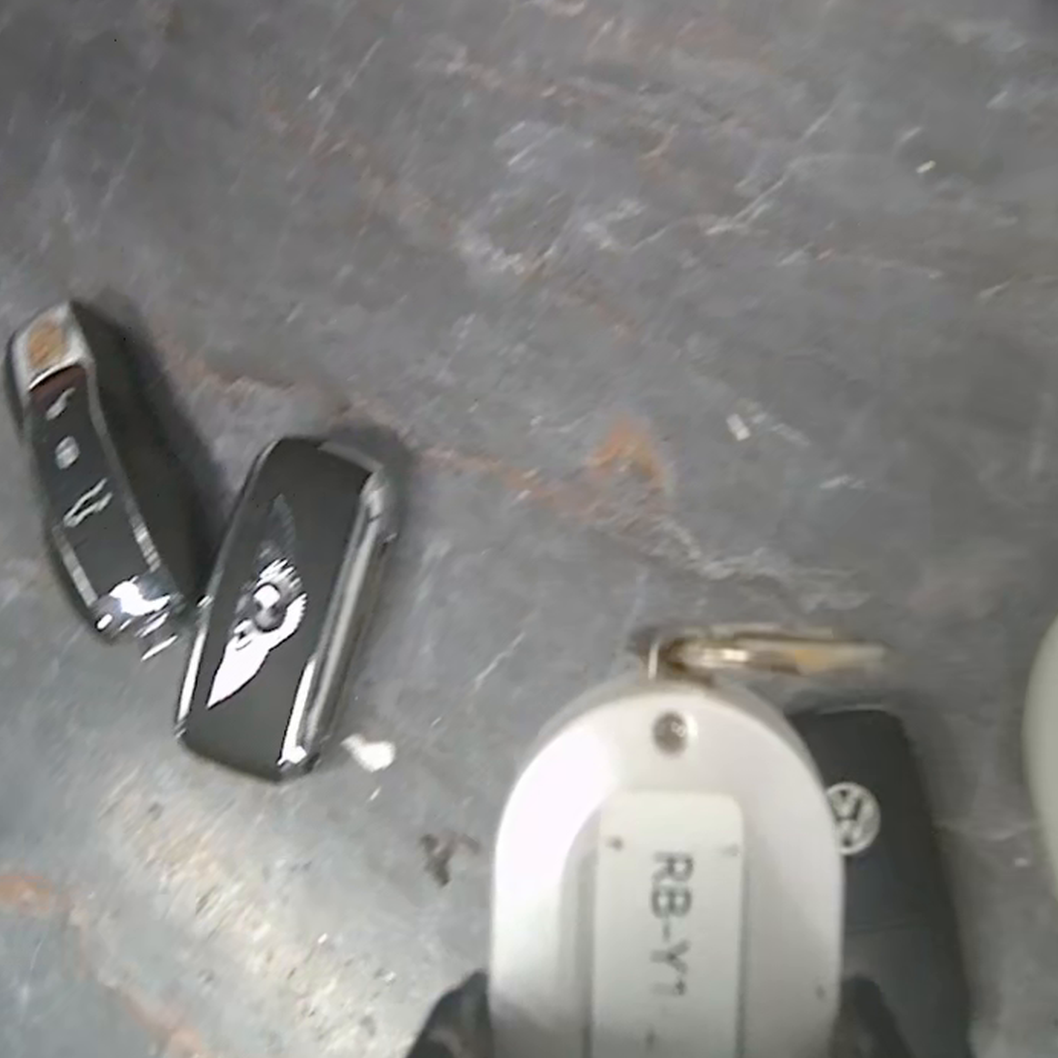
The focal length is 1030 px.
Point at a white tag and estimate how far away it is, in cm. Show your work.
Location: (670, 840)
Opposite edges: (589, 1038), (738, 1041)
Size in the image = sqrt((738 - 589)^2 + (1041 - 1038)^2) = 149 px
Real size ≈ 1.2 cm
Depth = focal length * real size / size in the image = 1030 * 1.2 / 149 = 8.3 cm
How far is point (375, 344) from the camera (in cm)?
24.6
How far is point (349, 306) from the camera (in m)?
0.249
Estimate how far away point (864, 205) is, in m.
0.238
